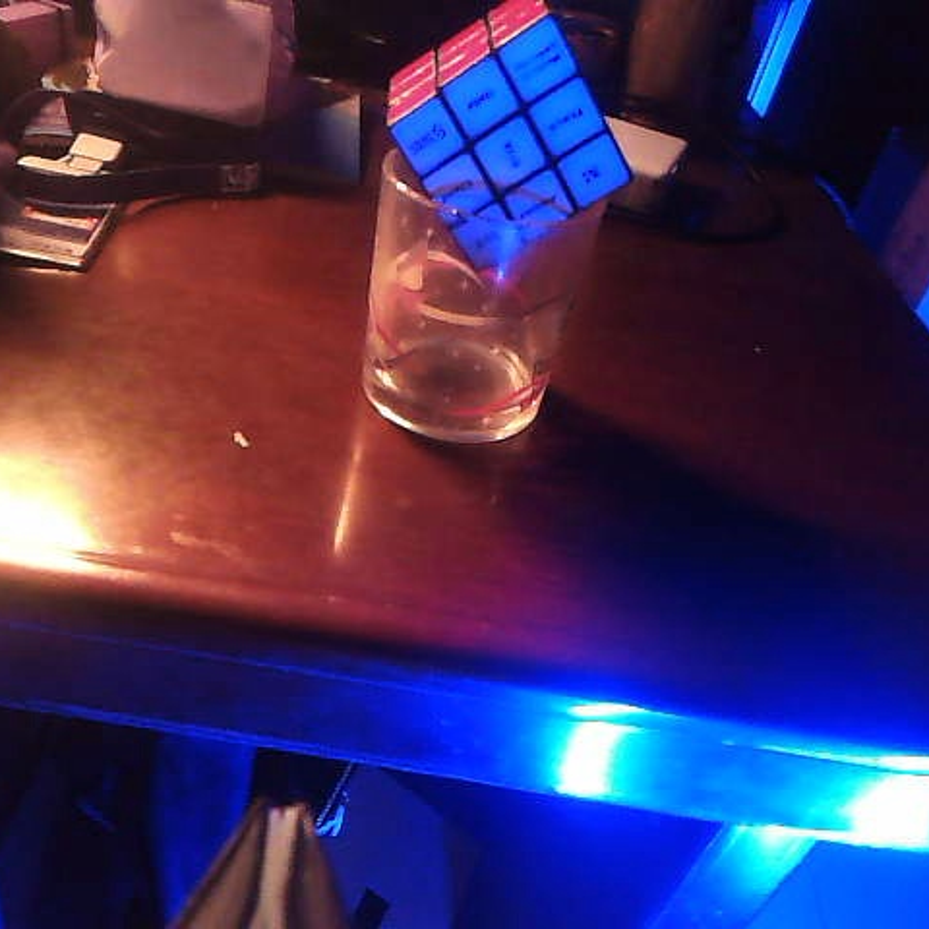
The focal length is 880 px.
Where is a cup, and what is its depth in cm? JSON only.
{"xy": [473, 291], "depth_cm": 30.0}
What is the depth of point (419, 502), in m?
0.310
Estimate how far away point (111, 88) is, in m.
0.514
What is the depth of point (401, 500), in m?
0.310
